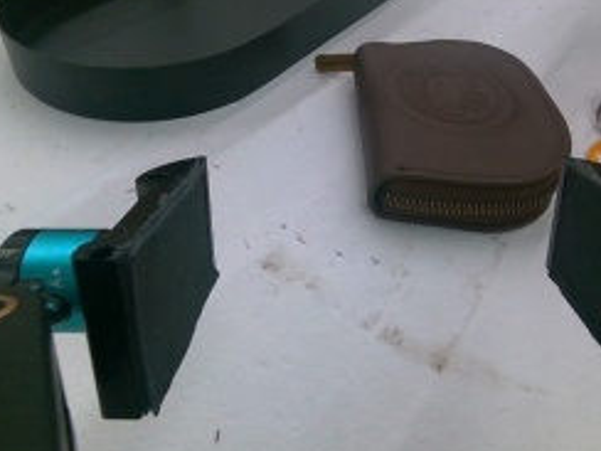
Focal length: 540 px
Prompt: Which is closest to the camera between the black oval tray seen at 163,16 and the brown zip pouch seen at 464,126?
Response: The brown zip pouch.

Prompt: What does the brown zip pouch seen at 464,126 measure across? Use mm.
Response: 85 mm.

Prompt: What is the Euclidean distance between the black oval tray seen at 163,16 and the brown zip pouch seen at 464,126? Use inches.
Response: 8.1 in.

